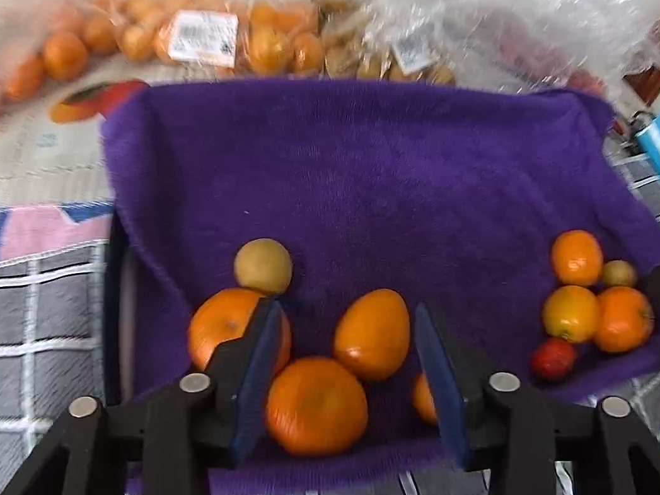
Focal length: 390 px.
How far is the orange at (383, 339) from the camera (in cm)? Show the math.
True span ~ 3.2 cm
Edge pixels: (346, 310), (405, 356)
Span in the image = sqrt((405 - 346)**2 + (356 - 310)**2) = 75 px
Distance from the camera = focal length * true span / span in the image = 390 * 3.2 / 75 = 16.6 cm
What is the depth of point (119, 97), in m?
0.235
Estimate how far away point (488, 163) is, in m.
0.258
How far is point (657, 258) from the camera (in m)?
0.204
